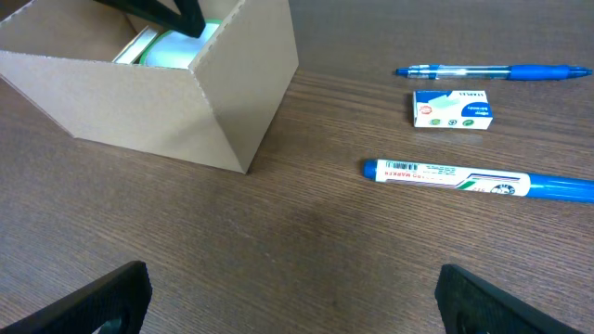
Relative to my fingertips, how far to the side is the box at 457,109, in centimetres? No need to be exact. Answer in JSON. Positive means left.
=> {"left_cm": -12}
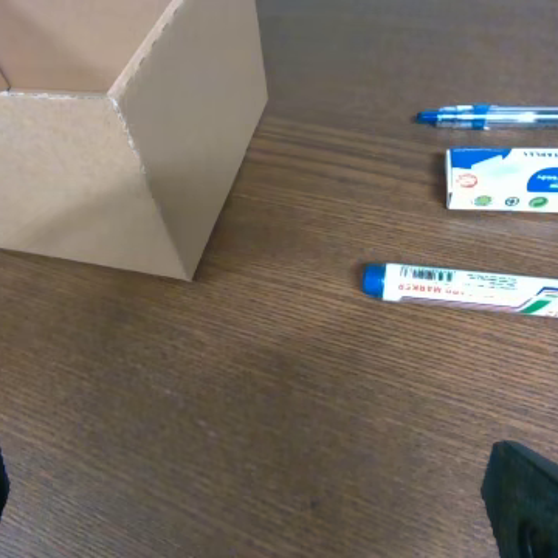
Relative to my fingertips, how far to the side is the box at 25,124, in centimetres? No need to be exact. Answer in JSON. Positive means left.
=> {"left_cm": 8}
